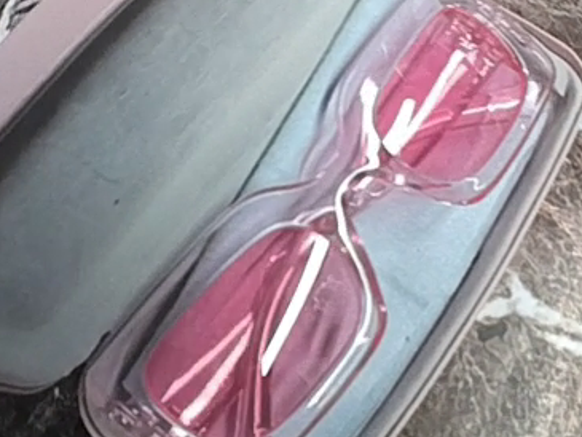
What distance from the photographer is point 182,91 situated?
109 mm

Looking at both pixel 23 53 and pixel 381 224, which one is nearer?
pixel 23 53

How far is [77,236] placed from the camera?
0.104 metres

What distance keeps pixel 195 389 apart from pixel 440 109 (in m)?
0.087

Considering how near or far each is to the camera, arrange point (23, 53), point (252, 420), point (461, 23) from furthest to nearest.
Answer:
point (461, 23), point (252, 420), point (23, 53)

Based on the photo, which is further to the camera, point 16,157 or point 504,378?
point 504,378

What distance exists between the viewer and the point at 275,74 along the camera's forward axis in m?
0.130

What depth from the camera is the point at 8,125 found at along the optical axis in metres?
0.067

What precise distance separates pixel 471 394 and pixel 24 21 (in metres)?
0.128

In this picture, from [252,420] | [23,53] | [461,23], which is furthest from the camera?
[461,23]

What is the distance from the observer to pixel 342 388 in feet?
0.422

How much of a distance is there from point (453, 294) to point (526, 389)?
0.032 m

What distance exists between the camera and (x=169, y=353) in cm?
12.0

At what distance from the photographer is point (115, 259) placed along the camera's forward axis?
11.8 cm

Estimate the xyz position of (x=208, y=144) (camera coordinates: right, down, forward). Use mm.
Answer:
(-19, -17, 124)

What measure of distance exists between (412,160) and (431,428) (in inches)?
2.59

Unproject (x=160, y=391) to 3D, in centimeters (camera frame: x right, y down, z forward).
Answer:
(-2.9, 3.9, 11.7)

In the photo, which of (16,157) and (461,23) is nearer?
(16,157)

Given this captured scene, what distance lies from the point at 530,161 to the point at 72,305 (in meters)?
0.125

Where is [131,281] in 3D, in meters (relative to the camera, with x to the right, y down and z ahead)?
(-0.038, 0.015, 0.126)

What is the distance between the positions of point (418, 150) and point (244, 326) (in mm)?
57

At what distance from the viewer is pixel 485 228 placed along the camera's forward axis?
0.464ft

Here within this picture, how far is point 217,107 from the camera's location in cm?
12.1
